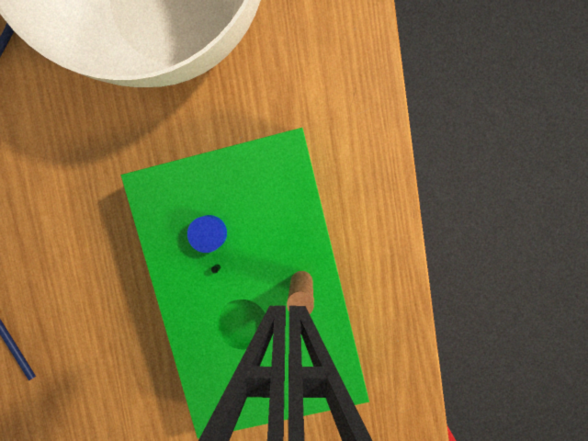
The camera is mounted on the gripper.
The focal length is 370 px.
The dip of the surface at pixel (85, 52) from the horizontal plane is 67°.
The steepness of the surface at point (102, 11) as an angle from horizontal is 52°.
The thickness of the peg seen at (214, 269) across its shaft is 0.2 in.
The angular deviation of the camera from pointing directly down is 6°.
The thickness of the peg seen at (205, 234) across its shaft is 0.9 in.
